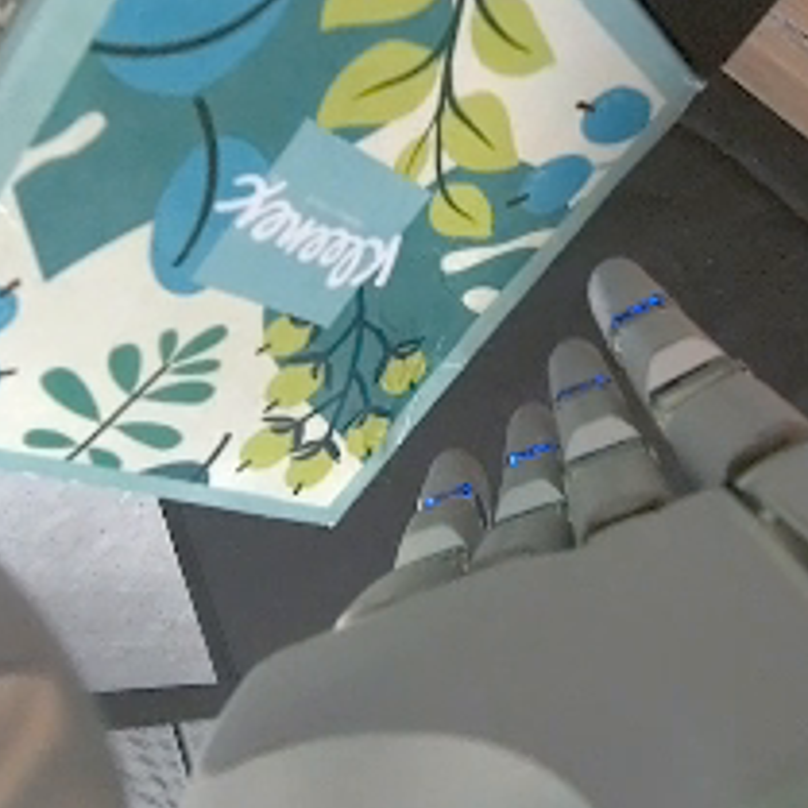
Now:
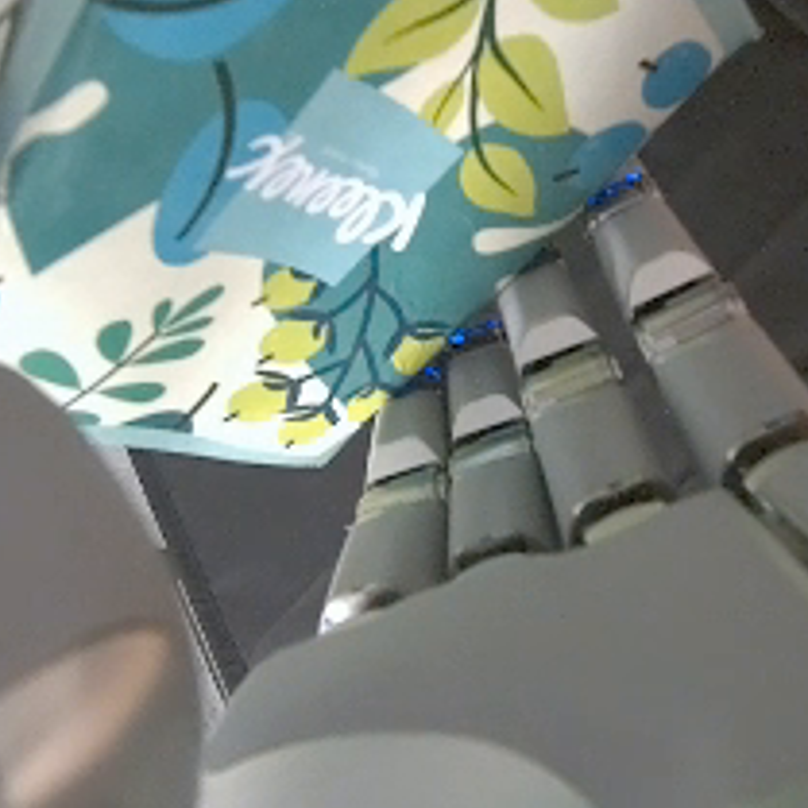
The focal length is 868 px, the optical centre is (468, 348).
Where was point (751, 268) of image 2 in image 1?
hidden
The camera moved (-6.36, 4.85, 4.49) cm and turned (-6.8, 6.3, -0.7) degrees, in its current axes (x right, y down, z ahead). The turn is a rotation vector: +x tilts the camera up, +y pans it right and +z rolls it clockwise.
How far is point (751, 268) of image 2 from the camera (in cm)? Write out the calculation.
Match in image 1: hidden, so can't triangulate
Estimated depth ≈ 68.0 cm
